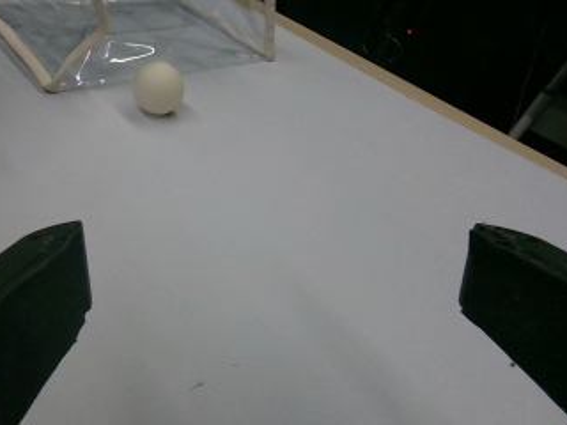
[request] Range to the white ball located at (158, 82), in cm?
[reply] 28.7 cm
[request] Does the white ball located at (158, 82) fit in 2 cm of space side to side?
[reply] No
